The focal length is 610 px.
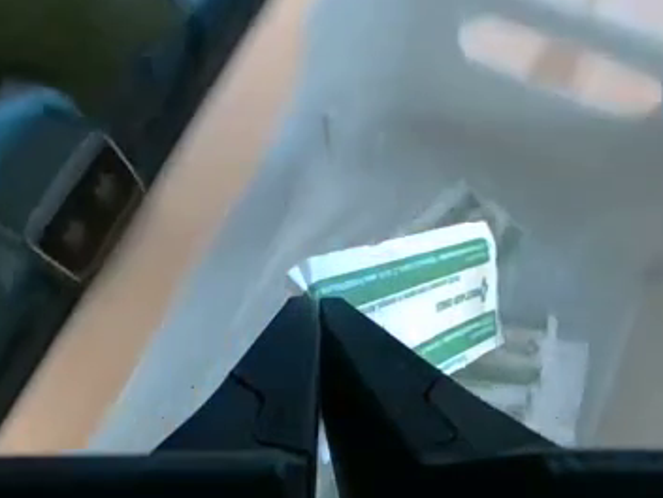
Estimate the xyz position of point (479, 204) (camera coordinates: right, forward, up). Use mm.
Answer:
(53, 227, 16)

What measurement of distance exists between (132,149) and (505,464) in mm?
192

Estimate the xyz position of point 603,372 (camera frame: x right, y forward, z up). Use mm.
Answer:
(90, 217, -41)

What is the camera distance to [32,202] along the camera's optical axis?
0.566 feet

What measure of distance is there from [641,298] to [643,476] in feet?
0.679

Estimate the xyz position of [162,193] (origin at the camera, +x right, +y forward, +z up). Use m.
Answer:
(-0.066, 0.231, 0.022)

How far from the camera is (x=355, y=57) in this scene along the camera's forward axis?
0.197 meters

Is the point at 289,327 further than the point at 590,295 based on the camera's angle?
No

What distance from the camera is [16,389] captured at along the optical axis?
208 mm

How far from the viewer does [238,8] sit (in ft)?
0.846

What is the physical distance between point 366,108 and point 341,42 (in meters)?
0.041

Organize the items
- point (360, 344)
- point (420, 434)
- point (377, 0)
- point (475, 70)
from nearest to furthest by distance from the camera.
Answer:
point (420, 434), point (360, 344), point (377, 0), point (475, 70)

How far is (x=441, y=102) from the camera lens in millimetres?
216

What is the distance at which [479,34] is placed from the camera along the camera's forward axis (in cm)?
25.7

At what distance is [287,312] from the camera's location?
99 millimetres

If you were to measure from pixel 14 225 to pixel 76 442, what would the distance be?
3.17 inches

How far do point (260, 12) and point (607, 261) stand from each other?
16.9 centimetres

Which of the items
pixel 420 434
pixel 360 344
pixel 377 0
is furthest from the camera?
pixel 377 0

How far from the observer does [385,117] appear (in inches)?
8.98

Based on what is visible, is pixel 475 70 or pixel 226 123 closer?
pixel 475 70

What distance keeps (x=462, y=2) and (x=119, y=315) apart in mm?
154

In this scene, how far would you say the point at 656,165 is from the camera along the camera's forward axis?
19.9 cm

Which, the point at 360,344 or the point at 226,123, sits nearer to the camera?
the point at 360,344
